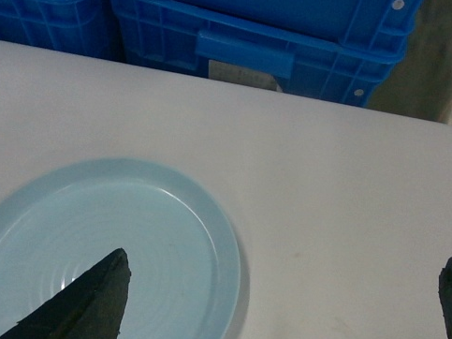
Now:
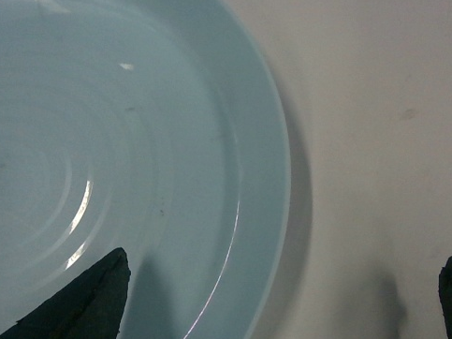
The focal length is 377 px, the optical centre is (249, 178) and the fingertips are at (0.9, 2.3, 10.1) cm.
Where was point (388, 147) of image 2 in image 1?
[286, 269]
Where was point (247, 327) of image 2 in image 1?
out of view
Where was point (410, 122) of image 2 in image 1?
[296, 258]
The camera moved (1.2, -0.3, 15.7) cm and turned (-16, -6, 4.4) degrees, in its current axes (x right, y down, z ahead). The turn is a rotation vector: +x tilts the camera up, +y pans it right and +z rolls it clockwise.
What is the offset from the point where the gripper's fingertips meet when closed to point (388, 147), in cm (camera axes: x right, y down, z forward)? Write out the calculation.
Same point in image 1: (286, 269)
Lens distortion: small
With the camera's turn undone = (286, 269) rotated by (16, 6, -4.4) degrees = (328, 158)
Parallax in x = 328 - 388 = -60 px
Pixels from centre = 328 - 249 = 79 px
Depth = (focal length * move right - pixels from centre * move ahead) / parallax = (377 * 1.2 - 79 * 15.7) / (-60) = (452.4 - 1240.3) / (-60) = -787.9 / (-60) = 13.1 cm
Right of the camera = (x - centre x) * depth / focal length = (388 - 249) * 13.1 / 377 = 4.8 cm
Down from the camera = (y - centre y) * depth / focal length = (147 - 178) * 13.1 / 377 = -1.1 cm
From the fingertips = (right, down, depth) - fingertips = (4.8, -1.1, 13.1) - (0.9, 2.3, 10.1) = (3.9, -3.4, 3.0) cm
If I closed now, would that point be between the fingertips? no
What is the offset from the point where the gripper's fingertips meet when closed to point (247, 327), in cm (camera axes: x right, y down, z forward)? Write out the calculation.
Same point in image 1: out of view, so can't triangulate
Estimated depth: about 10.0 cm
Right of the camera = (x - centre x) * depth / focal length = (247 - 249) * 10.0 / 377 = -0.1 cm
Down from the camera = (y - centre y) * depth / focal length = (327 - 178) * 10.0 / 377 = 4.0 cm
From the fingertips = (right, down, depth) - fingertips = (-0.1, 4.0, 10.0) - (0.9, 2.3, 10.1) = (-1.0, 1.7, -0.1) cm
If I closed now, would that point be between the fingertips? maybe
